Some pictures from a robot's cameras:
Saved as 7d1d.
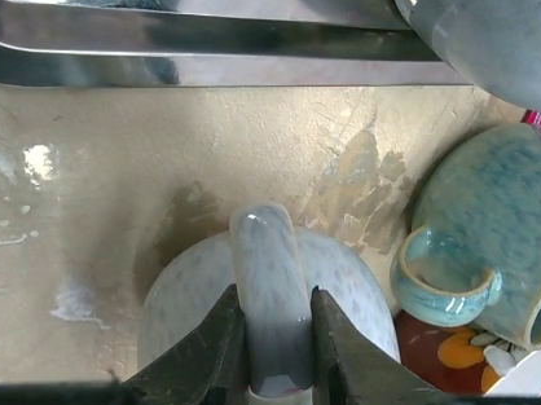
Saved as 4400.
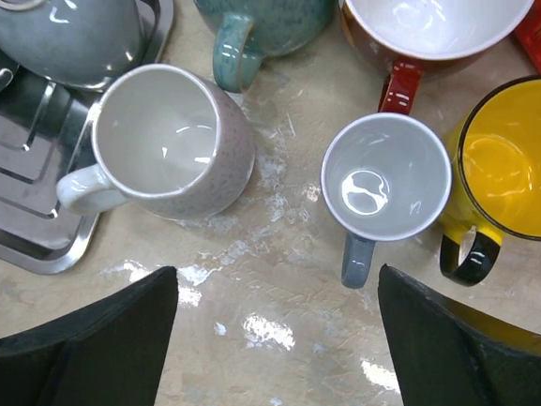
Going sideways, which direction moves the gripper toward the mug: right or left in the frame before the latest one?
right
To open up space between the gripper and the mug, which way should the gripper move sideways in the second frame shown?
right
